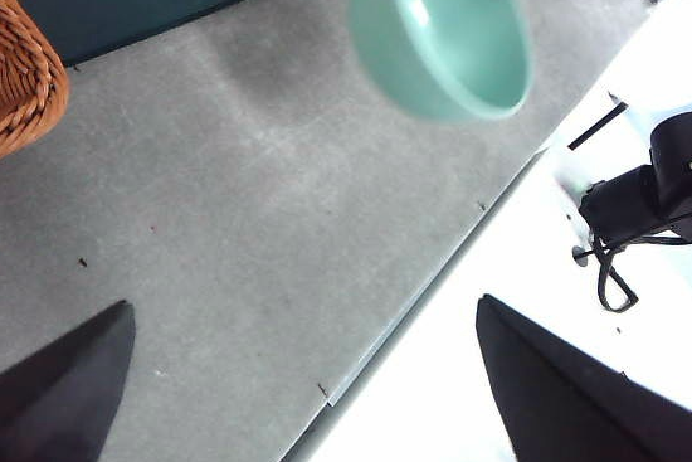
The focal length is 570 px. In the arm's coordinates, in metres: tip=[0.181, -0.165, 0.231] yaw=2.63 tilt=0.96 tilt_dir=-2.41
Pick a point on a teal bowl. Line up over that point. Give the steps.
Teal bowl: at (437, 27)
Where the gripper would land: (132, 430)
Offset right in the picture ≈ 0.142 m
Offset up in the picture ≈ 0.238 m
Picture right, in the arm's axes = (cos(yaw), sin(yaw)) = (cos(2.63), sin(2.63)) = (-0.872, 0.490)
Picture up, in the arm's axes = (-sin(yaw), cos(yaw)) = (-0.490, -0.872)
Move = offset right × picture right + offset up × picture up = 0.142 × (-0.872, 0.490) + 0.238 × (-0.490, -0.872) = (-0.240, -0.138) m
Target = tip + move = (0.181, -0.165) + (-0.240, -0.138) = (-0.059, -0.303) m
Distance to move = √((-0.240)² + (-0.138)²) = 0.277 m
Already lined up (within 0.02 m)? 0.277 ≥ 0.02, so no
